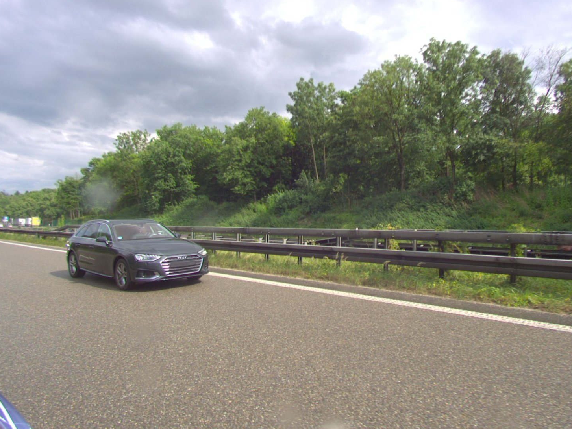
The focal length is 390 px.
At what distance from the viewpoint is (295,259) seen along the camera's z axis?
35.9ft

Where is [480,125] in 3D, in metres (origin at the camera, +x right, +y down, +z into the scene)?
(18.65, -8.28, 36.33)

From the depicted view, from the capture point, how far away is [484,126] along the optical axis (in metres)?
36.2

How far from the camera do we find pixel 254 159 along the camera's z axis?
5399 cm

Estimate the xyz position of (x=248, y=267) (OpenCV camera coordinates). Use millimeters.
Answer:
(-1011, 1415, 10925)

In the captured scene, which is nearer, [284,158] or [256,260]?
[256,260]

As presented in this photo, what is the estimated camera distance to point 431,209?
35077 mm

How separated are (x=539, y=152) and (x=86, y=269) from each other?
3348 cm

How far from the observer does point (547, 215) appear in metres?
28.5

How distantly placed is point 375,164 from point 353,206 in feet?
16.9

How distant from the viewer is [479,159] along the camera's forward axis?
33.2 metres

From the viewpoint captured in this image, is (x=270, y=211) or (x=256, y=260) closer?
(x=256, y=260)

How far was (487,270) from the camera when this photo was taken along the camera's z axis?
6.72 metres

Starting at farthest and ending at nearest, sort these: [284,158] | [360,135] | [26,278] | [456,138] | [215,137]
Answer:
1. [215,137]
2. [284,158]
3. [360,135]
4. [456,138]
5. [26,278]

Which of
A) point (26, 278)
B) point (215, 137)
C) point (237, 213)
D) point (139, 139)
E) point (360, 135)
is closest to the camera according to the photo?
point (26, 278)

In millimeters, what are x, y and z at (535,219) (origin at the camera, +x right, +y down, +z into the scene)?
(19011, 364, 28712)

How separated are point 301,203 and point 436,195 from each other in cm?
1820

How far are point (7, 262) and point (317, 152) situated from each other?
45347 millimetres

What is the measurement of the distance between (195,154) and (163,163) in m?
10.1

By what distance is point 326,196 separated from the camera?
1830 inches

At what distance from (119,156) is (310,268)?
255ft

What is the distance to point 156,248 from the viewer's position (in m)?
9.26

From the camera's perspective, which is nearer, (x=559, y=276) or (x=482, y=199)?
(x=559, y=276)
